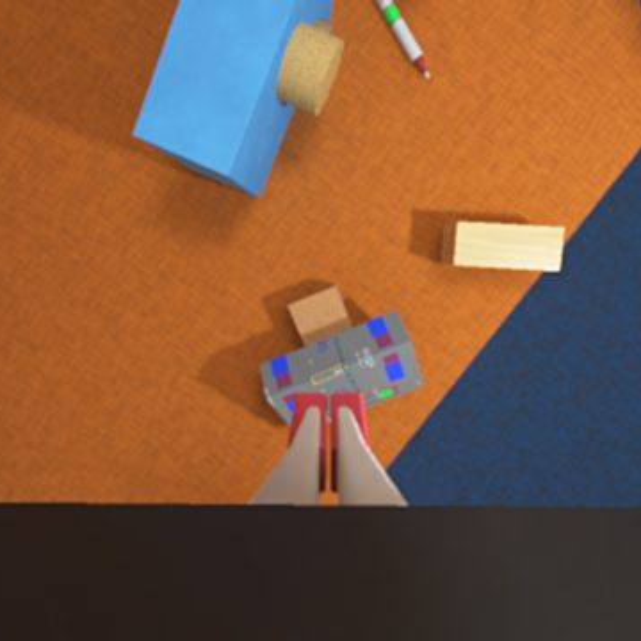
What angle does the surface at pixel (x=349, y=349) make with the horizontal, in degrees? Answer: approx. 47°
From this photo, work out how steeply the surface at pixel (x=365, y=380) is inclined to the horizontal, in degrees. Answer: approx. 43°
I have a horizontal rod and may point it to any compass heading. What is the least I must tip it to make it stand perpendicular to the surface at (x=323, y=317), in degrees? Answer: approx. 90°
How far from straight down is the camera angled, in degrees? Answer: approx. 8°
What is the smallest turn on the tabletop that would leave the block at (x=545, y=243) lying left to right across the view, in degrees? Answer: approx. 3°
